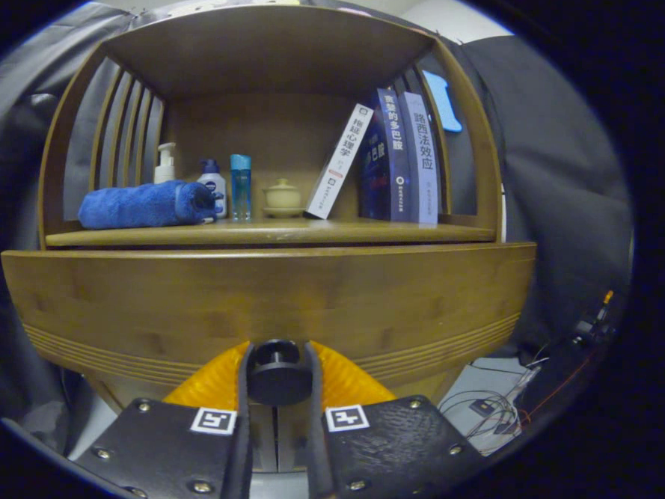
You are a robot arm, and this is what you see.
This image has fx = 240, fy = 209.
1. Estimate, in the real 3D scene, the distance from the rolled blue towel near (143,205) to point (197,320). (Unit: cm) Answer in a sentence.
I'd say 17.9cm.
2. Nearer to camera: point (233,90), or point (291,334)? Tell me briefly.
Point (291,334), by the look of it.
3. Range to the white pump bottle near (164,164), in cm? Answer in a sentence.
I'd estimate 37.5cm.
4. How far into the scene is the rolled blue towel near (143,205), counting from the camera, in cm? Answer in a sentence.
It's 20.9cm away.
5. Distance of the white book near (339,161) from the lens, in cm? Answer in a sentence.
It's about 38.1cm away.
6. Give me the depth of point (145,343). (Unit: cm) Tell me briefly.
Depth: 13.0cm.
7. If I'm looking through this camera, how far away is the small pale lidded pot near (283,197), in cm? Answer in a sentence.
Its depth is about 43.7cm.
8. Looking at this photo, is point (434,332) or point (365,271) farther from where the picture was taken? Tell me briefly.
point (434,332)
